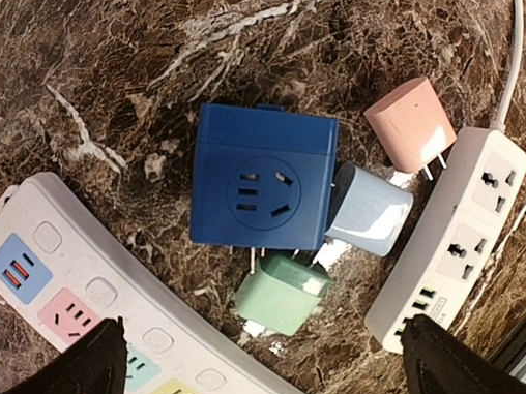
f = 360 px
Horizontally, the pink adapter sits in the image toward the right.
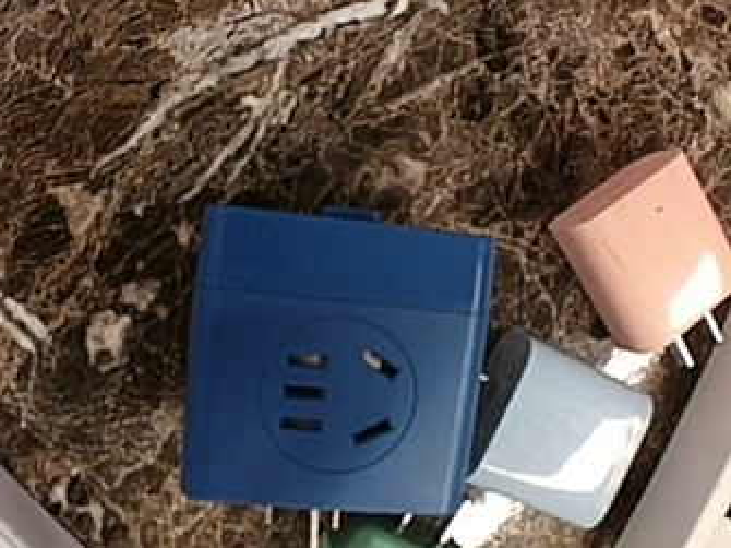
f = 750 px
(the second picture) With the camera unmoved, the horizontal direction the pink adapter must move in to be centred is left.
